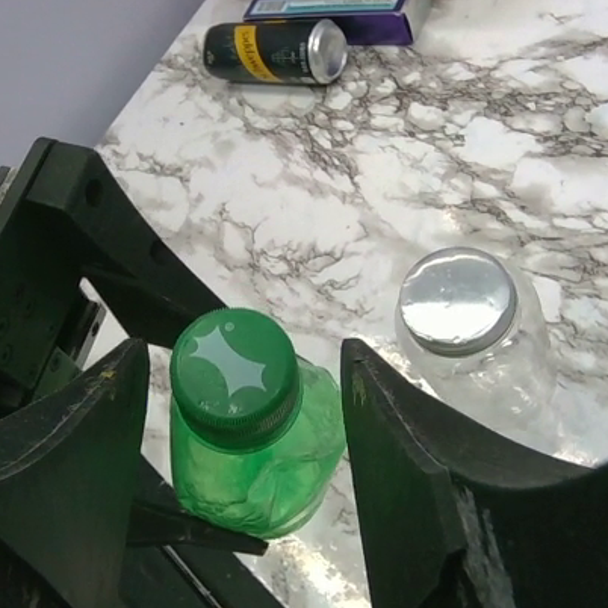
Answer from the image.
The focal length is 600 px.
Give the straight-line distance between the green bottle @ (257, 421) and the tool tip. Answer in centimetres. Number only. 2.4
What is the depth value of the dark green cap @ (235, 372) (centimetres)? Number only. 13.1
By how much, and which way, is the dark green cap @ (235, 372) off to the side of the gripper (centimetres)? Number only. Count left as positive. 0.1
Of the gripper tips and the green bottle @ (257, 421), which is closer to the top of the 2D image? the gripper tips
